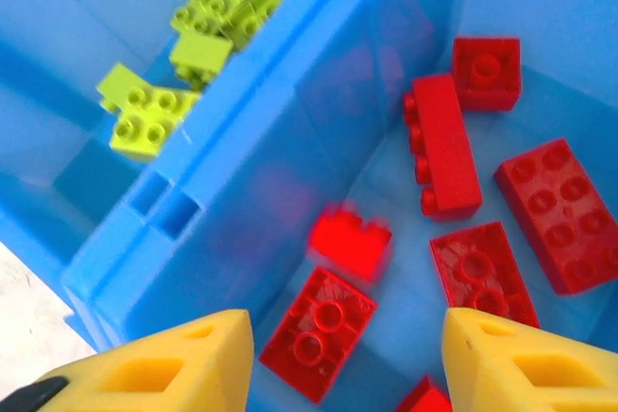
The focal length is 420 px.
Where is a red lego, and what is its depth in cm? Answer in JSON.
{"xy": [581, 247], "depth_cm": 17.7}
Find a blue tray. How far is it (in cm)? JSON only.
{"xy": [173, 240], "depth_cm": 11.1}
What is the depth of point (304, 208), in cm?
17.4
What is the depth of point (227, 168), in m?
0.115
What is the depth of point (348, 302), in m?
0.180
